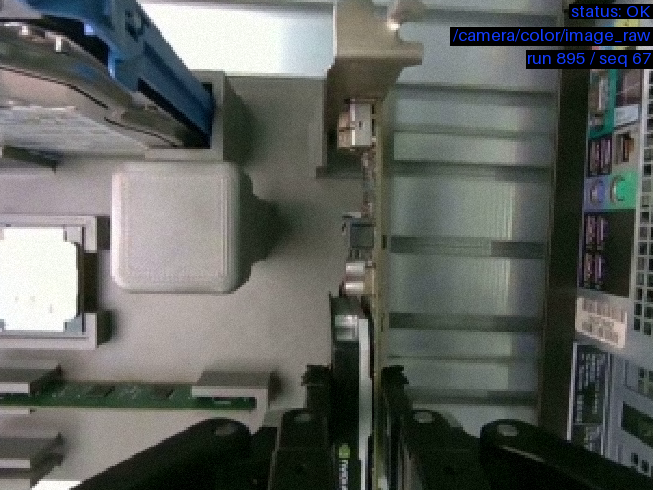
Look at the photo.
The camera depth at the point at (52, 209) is 23.8 cm.
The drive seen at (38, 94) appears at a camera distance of 12.1 cm.
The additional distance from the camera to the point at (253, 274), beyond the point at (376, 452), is 10.2 cm.
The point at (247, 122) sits 23.9 cm from the camera.
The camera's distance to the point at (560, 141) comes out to 22.8 cm.
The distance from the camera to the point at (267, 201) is 24.1 cm.
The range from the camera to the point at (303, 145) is 24.0 cm.
